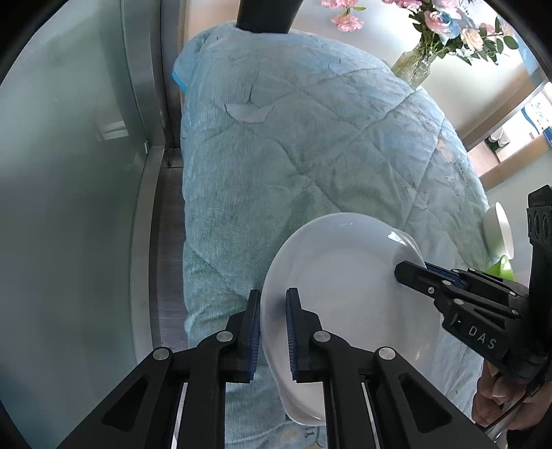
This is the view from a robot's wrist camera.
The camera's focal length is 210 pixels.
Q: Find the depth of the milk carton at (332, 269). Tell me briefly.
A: No milk carton in view, so I can't say.
Q: Measured from the camera, is the spot at pixel (265, 346) farther than the spot at pixel (285, 265)?
A: nope
Q: Do you see a white deep plate anywhere?
A: yep
Q: Is a pale blue quilted cover visible?
A: yep
Q: Judge whether the spot at pixel (238, 60) lies more than 80mm away from the camera.
A: yep
